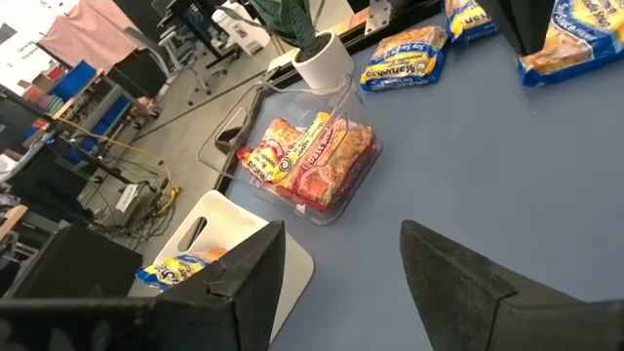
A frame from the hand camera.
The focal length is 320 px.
**Question:** Estimate the distance between the camera and pixel (365, 293). In cm, please.
**Answer:** 31.2 centimetres

**Question:** Estimate the distance between the camera and pixel (159, 53). In cm, please.
**Answer:** 374.3 centimetres

**Question:** Estimate the distance between the camera and pixel (305, 73). In cm, please.
**Answer:** 57.2 centimetres

**Question:** Estimate the distance between the camera and pixel (150, 246). In cm, please.
**Answer:** 254.8 centimetres

**Question:** Estimate the distance between the camera and pixel (330, 202). In cm, please.
**Answer:** 37.8 centimetres

